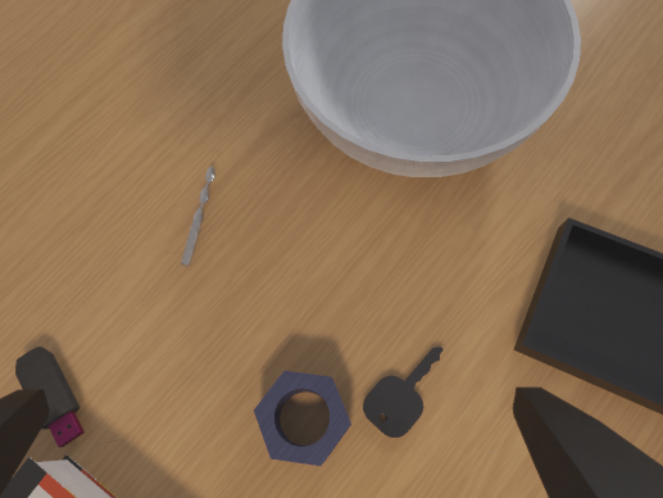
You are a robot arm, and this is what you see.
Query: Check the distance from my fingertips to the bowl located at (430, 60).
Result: 25.3cm
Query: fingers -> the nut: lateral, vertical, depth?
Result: Left: 1.2cm; down: 8.0cm; forward: 9.1cm
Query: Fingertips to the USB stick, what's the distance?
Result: 18.2cm
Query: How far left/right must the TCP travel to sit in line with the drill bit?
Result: Left: 5.8cm
